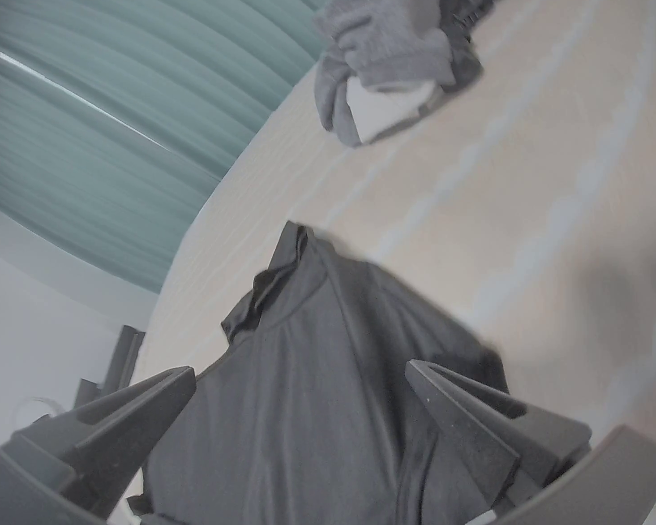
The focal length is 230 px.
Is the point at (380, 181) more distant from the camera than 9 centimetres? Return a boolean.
true

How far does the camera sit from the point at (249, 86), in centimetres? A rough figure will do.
108 centimetres

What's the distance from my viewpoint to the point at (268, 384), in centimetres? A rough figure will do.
18 centimetres

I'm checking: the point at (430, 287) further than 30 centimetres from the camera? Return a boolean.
false

